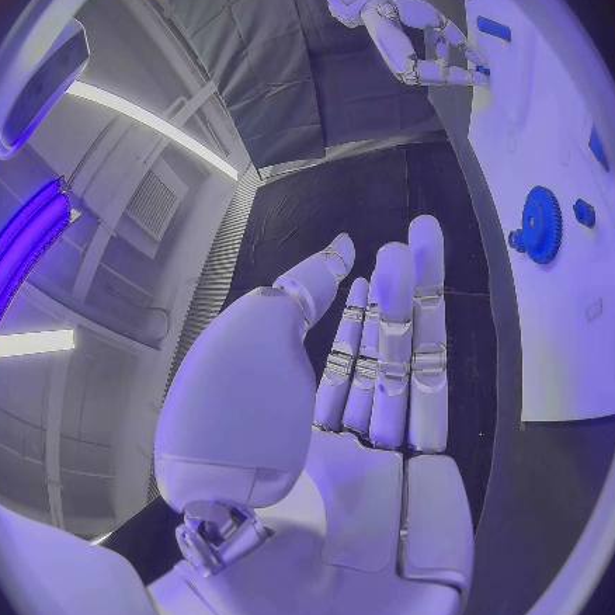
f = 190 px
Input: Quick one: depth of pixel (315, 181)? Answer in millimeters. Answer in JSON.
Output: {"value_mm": 1076}
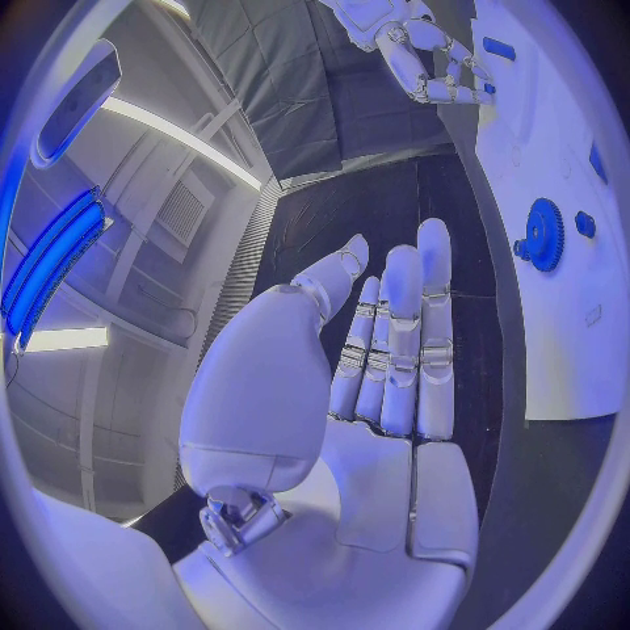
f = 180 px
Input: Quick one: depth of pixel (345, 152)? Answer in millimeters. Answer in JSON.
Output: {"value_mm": 1001}
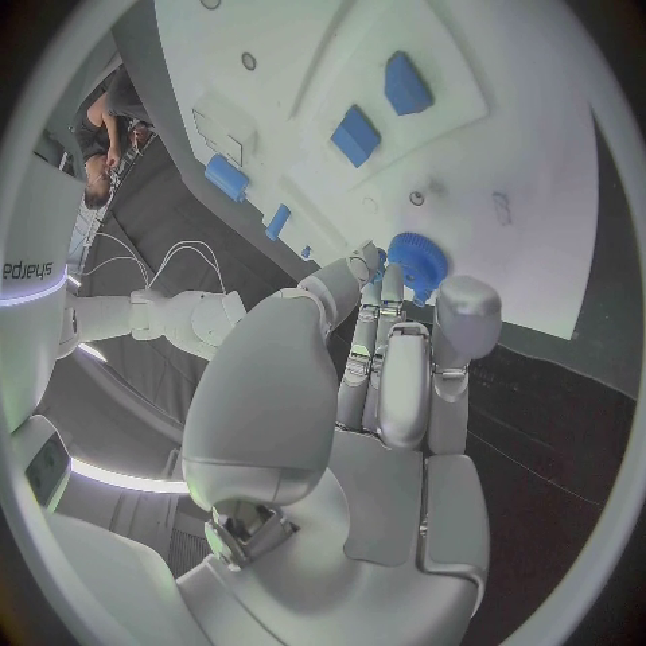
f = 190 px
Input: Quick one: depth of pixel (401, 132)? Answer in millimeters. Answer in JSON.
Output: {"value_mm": 72}
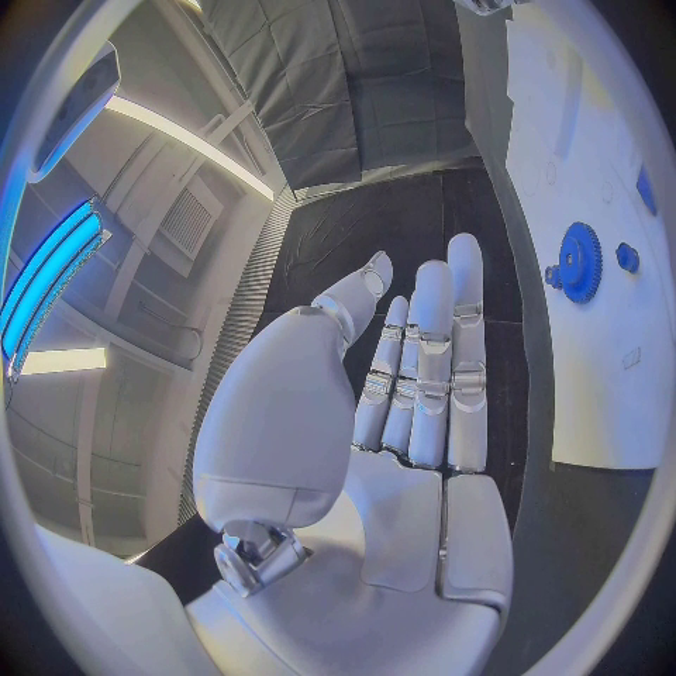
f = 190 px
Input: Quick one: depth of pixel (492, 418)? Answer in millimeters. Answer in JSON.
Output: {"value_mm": 494}
